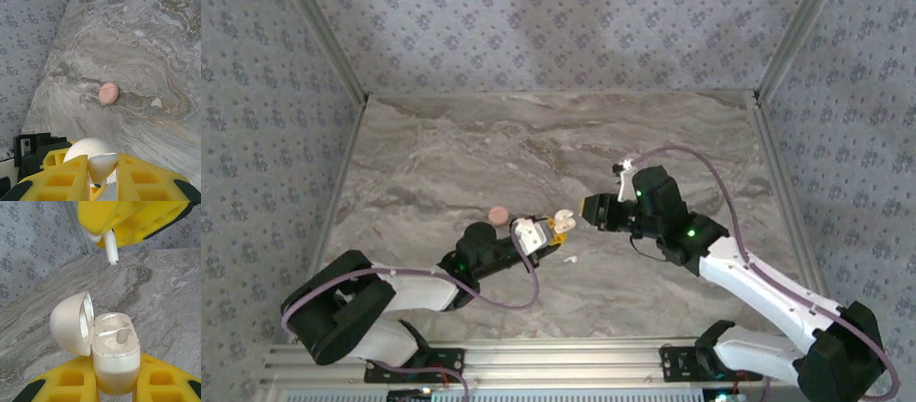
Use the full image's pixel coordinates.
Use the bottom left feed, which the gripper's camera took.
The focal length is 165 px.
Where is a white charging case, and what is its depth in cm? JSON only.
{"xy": [116, 356], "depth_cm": 6.0}
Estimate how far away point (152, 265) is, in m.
0.502
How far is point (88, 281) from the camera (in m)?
0.519
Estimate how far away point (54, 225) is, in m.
0.688
